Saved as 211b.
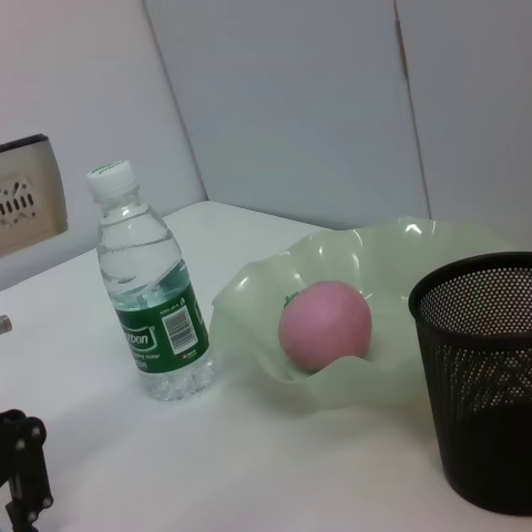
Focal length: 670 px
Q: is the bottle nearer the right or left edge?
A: Left.
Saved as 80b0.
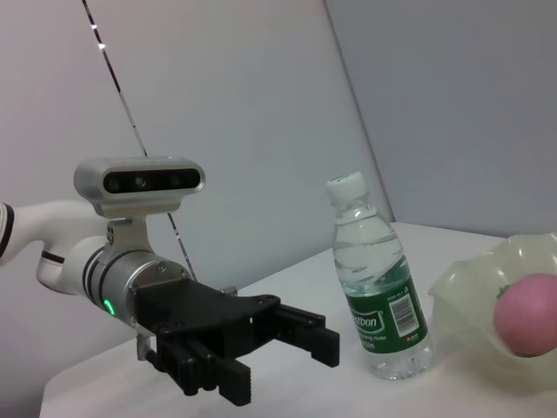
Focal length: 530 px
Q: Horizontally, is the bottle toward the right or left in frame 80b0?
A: Right.
